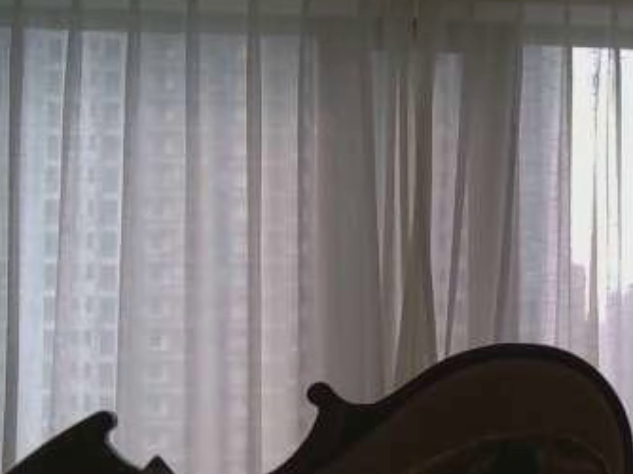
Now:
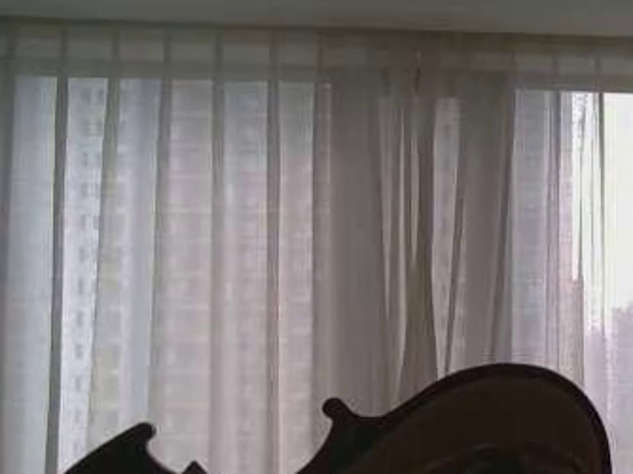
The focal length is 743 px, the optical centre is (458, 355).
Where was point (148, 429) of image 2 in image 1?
[108, 419]
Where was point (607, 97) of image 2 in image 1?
[624, 53]
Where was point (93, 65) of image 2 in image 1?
[52, 14]
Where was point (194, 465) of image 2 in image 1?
[157, 460]
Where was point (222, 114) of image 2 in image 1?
[197, 72]
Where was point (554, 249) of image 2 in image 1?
[565, 220]
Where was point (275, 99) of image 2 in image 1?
[256, 55]
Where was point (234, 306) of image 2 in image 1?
[211, 282]
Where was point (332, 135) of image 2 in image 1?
[320, 93]
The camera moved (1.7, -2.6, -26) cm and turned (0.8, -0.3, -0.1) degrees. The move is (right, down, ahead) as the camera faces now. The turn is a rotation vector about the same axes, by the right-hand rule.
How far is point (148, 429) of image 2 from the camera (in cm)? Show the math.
Match in image 1: (108, 419)
Lens distortion: small
Corrected for the turn = (108, 419) rotated by (-0.8, 0.3, 0.1) degrees = (112, 429)
Disparity in x = 112 - 148 = -36 px
Pixels from centre = 112 - 458 = -346 px
Depth = (focal length × move right - pixels from centre × move ahead) / disparity = (743 × 1.7 - (-346) × (-26)) / (-36) = (1263.1 - 8996) / (-36) = -7732.9 / (-36) = 214.8 cm
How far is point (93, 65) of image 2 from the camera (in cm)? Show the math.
Match in image 1: (52, 14)
Lens distortion: small
Corrected for the turn = (52, 14) rotated by (-0.8, 0.3, 0.1) degrees = (60, 27)
Disparity in y = 27 - 65 = -38 px
Pixels from centre = 27 - 355 = -328 px
Depth = (focal length × move down - pixels from centre × move ahead) / disparity = (743 × (-2.6) - (-328) × (-26)) / (-38) = (-1931.8 - 8528) / (-38) = -10459.8 / (-38) = 275.3 cm
